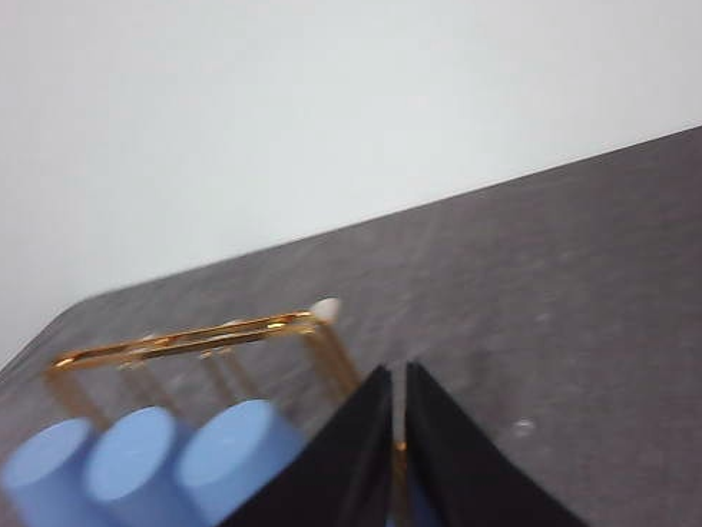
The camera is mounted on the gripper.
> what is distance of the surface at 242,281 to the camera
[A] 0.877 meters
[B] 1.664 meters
A
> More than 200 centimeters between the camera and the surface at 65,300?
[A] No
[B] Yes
A
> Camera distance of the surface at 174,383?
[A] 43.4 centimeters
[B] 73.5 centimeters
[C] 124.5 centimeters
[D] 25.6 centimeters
B
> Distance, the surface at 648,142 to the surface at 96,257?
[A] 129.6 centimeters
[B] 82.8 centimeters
B
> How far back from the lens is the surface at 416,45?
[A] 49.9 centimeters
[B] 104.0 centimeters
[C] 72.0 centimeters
C
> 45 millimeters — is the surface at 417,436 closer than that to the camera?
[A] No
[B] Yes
A
